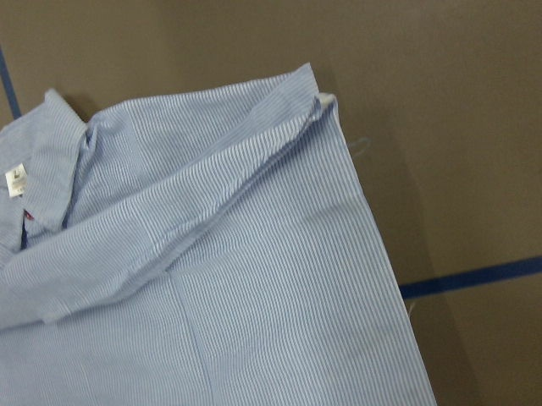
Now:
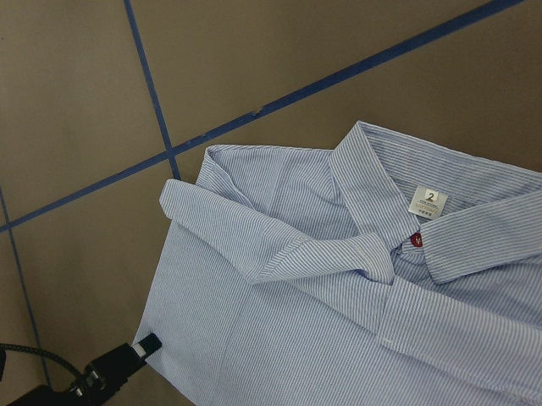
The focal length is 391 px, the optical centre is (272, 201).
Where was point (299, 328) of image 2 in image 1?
out of view
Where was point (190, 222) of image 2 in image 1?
out of view
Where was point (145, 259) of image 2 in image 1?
out of view
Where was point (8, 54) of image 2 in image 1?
out of view
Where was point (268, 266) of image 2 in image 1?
out of view
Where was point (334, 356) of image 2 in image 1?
out of view
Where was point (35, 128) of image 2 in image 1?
out of view
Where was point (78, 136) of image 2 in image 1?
out of view
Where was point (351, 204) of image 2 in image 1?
out of view
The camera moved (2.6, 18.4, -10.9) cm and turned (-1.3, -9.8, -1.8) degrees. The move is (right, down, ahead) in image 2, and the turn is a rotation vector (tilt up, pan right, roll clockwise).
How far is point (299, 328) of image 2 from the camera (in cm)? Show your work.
In image 1: out of view, so can't triangulate
Depth: about 39.9 cm
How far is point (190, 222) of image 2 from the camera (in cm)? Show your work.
In image 1: out of view, so can't triangulate
Depth: about 43.9 cm
